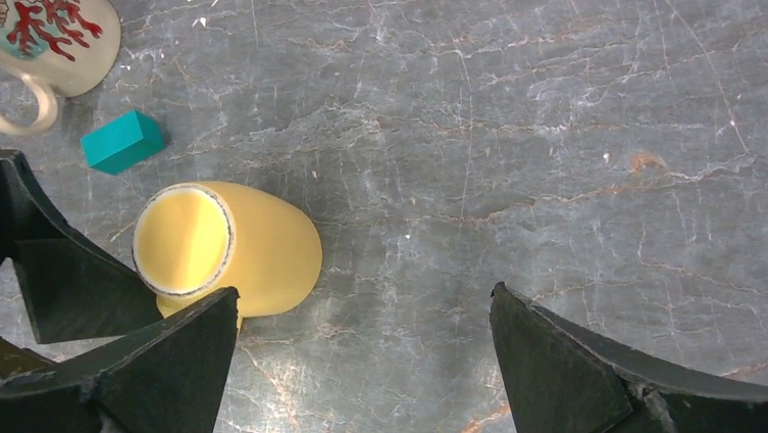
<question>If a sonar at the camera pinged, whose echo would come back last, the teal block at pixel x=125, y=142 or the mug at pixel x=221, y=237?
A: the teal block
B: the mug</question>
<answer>A: the teal block</answer>
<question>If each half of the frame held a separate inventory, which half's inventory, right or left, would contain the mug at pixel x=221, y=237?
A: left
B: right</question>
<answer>A: left</answer>
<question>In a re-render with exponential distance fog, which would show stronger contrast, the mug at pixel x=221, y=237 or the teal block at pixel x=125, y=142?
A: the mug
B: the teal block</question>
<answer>A: the mug</answer>
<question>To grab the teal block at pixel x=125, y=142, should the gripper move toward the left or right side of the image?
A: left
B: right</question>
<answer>A: left</answer>
